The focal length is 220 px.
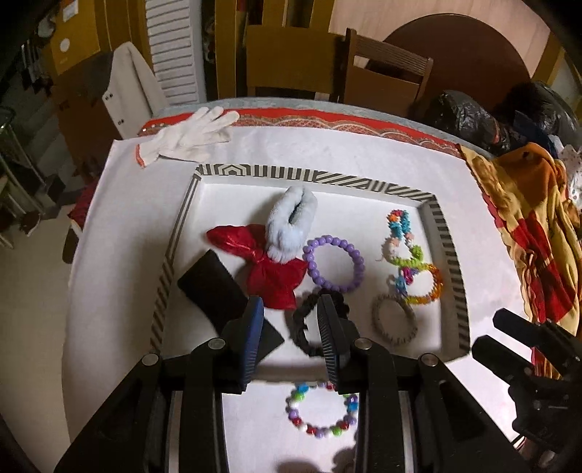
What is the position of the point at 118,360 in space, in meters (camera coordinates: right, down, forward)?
(-0.186, 0.124, 0.162)

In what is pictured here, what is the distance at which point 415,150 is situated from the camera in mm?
385

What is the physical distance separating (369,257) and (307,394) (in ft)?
0.546

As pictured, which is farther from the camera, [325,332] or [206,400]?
[325,332]

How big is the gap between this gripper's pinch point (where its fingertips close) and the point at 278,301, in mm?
60

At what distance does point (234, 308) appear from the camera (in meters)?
0.178

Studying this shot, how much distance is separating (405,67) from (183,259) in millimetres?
965

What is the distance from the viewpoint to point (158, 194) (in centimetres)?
26.4

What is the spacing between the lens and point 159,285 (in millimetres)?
175

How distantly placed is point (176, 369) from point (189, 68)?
101.3cm

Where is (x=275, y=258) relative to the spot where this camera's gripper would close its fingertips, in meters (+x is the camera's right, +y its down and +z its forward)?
(-0.015, -0.022, 0.081)

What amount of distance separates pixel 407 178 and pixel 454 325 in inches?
9.84

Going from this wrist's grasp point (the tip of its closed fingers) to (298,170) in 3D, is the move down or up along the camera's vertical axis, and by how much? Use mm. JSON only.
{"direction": "up", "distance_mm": 122}

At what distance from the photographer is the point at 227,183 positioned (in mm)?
275

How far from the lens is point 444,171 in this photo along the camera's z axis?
37.2 centimetres

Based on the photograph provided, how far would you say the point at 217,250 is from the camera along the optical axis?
9.19 inches

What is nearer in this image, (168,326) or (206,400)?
(206,400)

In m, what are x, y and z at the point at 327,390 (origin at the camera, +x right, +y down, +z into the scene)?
(0.035, 0.140, 0.181)

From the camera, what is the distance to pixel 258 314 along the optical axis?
106 mm

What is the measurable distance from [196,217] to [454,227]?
0.388 metres

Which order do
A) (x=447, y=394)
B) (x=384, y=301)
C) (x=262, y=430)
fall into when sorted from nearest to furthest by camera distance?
(x=447, y=394), (x=262, y=430), (x=384, y=301)

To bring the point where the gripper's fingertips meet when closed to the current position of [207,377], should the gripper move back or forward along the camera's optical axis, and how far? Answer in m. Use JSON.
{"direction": "back", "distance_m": 0.072}

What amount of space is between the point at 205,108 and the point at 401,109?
795 millimetres

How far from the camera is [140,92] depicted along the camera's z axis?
0.509 metres

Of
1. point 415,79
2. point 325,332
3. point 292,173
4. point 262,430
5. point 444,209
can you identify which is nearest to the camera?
point 325,332

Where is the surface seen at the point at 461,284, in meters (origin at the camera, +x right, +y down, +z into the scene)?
(0.206, 0.049, 0.210)

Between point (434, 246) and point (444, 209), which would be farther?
point (444, 209)
